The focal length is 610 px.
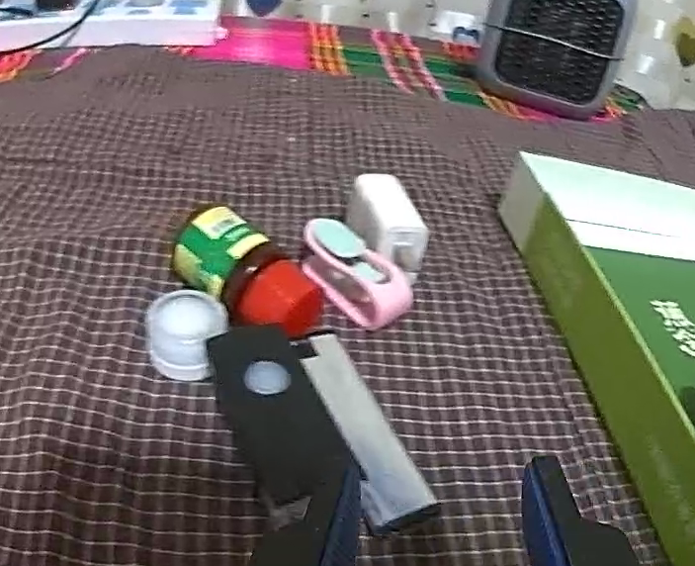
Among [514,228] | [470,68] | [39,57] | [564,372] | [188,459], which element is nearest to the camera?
[188,459]

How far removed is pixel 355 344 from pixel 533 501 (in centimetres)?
12.7

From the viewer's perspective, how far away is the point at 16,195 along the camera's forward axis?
0.868ft

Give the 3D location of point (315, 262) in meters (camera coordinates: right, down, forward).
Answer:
(-0.012, -0.008, 0.237)

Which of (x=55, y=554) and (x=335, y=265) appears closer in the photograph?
(x=55, y=554)

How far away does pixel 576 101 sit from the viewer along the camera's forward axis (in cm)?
46.7

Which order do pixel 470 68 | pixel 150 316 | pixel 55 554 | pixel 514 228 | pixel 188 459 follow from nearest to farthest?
pixel 55 554, pixel 188 459, pixel 150 316, pixel 514 228, pixel 470 68

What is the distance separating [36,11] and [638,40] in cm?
76.8

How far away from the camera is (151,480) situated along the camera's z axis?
0.17 meters

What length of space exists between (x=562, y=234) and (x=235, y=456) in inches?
6.16

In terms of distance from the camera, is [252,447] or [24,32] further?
[24,32]

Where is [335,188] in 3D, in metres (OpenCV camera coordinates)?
(-0.006, -0.047, 0.305)

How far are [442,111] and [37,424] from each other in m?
0.33

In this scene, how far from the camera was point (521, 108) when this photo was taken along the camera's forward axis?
18.92 inches

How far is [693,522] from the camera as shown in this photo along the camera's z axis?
15.0cm

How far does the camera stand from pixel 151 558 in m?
0.14

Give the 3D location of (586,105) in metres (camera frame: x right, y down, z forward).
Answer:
(0.196, -0.152, 0.467)

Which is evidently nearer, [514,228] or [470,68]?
[514,228]

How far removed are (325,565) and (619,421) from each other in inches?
5.74

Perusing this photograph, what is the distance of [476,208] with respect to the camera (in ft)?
1.03

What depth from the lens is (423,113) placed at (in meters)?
0.39

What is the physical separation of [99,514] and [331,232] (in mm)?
135

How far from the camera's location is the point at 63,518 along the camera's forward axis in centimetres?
14.7
